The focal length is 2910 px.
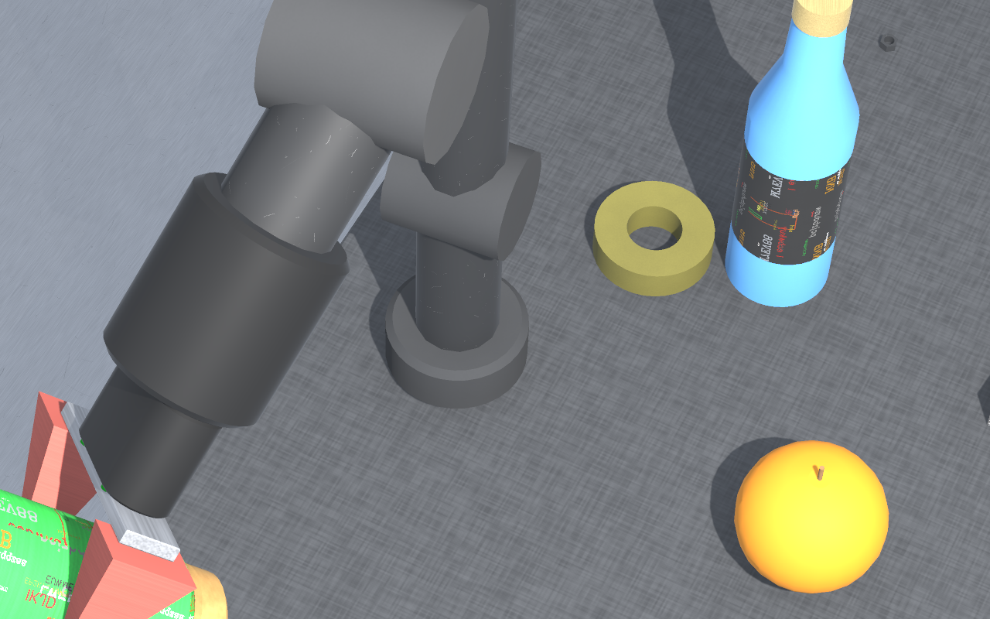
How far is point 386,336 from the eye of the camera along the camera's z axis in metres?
1.609

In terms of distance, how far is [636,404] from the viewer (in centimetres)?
161.8

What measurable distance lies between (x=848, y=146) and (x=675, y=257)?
5.51 inches

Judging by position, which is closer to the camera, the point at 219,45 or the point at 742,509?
the point at 742,509

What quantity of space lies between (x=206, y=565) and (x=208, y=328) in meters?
0.526

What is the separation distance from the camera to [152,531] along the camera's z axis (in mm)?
1058

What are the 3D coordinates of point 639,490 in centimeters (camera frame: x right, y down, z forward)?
(7.9, 9.8, 158.4)

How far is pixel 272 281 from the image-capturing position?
103.8cm

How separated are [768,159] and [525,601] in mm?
270

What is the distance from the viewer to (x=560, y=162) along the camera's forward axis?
1718 mm

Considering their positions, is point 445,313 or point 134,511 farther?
point 445,313

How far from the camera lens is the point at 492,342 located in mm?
1597

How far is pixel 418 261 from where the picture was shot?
1.551 meters

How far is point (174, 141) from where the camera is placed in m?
2.804

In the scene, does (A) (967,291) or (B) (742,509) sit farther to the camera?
(A) (967,291)

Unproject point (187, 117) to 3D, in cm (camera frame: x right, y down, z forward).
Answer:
(-29.8, -18.6, 282.2)
